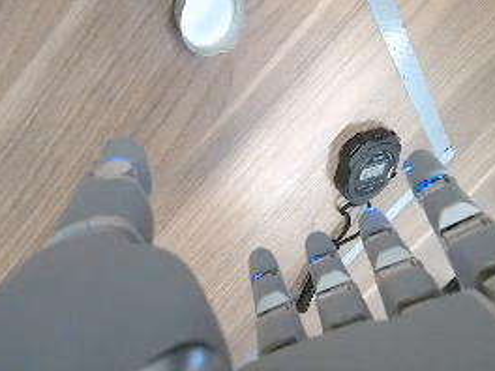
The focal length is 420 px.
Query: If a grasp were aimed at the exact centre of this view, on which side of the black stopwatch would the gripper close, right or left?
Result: left
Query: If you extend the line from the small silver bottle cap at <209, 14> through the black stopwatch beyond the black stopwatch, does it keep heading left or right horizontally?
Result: right
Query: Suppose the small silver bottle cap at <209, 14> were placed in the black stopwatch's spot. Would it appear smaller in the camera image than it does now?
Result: yes
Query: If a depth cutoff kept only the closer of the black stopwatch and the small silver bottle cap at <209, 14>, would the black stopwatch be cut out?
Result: yes
